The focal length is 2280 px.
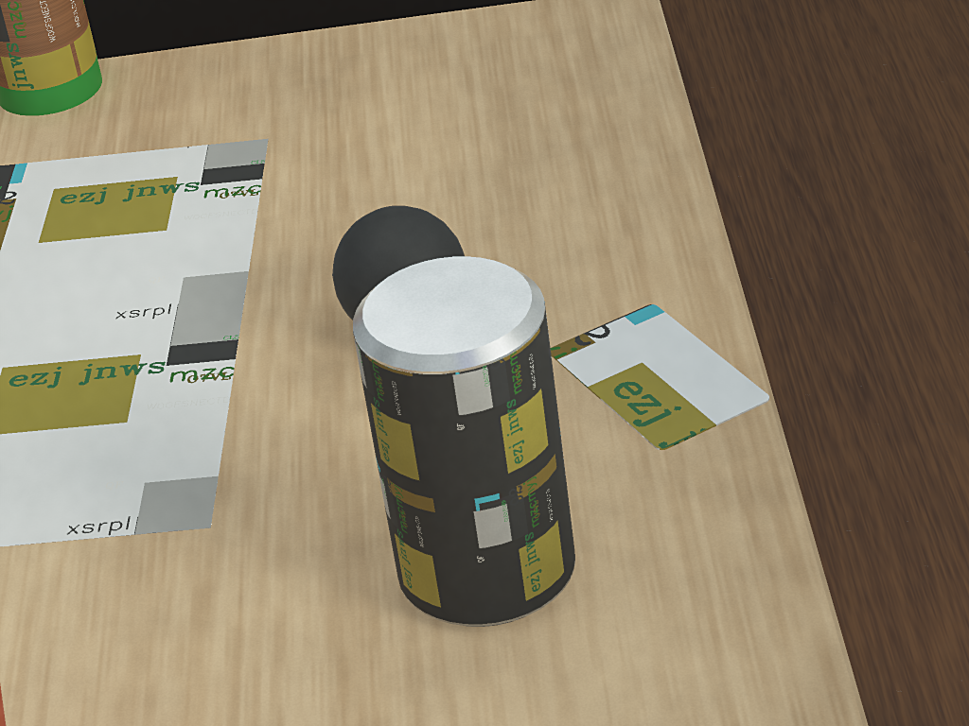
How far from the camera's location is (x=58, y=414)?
0.956 metres

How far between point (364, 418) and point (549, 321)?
0.095 m

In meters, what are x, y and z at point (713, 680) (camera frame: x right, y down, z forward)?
(0.079, 0.110, 0.785)

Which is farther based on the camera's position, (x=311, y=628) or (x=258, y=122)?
(x=258, y=122)

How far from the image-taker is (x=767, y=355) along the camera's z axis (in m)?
2.185

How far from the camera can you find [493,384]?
755 mm

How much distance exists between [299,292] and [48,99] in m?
0.234

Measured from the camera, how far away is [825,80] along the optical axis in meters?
2.595

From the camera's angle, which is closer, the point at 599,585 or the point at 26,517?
the point at 599,585

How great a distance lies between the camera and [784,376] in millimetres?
2156

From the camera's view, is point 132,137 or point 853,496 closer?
point 132,137

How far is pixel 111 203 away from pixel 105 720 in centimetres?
35.4

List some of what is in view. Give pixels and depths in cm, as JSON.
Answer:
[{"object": "card", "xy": [658, 376], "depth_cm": 92.8}]

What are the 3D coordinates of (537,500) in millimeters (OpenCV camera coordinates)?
(18, 48, 793)

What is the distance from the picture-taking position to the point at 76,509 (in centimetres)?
90.3

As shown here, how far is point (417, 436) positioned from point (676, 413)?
0.171 m

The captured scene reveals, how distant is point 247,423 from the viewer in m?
0.936

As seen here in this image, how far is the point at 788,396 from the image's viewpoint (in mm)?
2130
